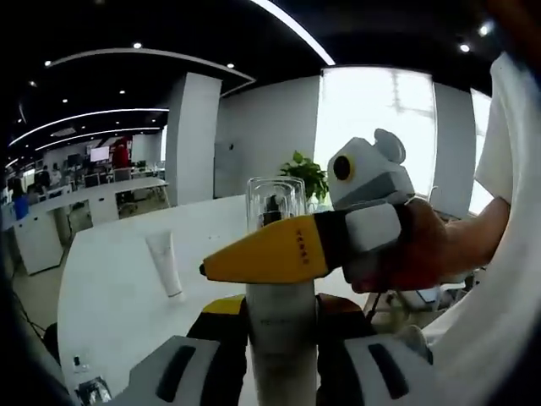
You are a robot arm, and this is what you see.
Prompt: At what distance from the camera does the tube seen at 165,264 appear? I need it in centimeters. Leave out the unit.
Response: 31

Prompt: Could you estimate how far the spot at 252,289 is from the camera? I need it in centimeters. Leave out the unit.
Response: 9

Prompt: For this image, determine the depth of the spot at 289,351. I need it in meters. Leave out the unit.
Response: 0.07

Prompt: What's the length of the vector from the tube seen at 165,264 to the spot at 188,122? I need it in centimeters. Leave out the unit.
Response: 266

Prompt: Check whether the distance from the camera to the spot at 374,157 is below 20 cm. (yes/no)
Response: Yes.

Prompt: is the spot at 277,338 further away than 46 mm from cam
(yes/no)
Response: Yes.

